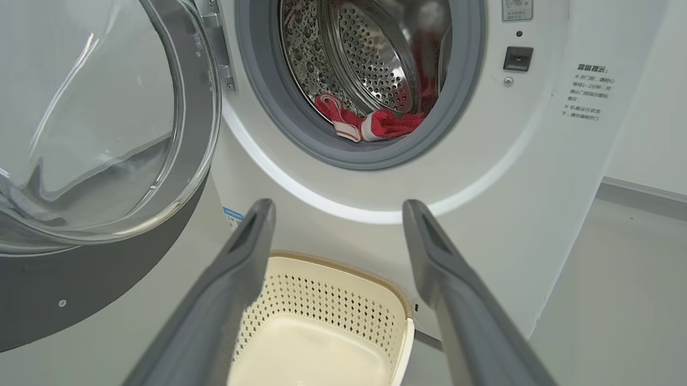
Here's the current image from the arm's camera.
Find the depth of the spot at pixel x=490, y=147.
Approx. 35.4 cm
Could you estimate how much farther the spot at pixel x=686, y=89 is from the camera than the spot at pixel x=498, y=145?
Approx. 31.7 cm
how far away is the steel drum at x=365, y=40 from the camera in this shot
Approx. 71.1 cm
Which is the closer of the two, the spot at pixel x=316, y=282 or the spot at pixel x=570, y=70?
The spot at pixel x=570, y=70
Work out how far the spot at pixel x=686, y=89 is from the steel drum at x=365, y=40.
Approx. 65.1 cm
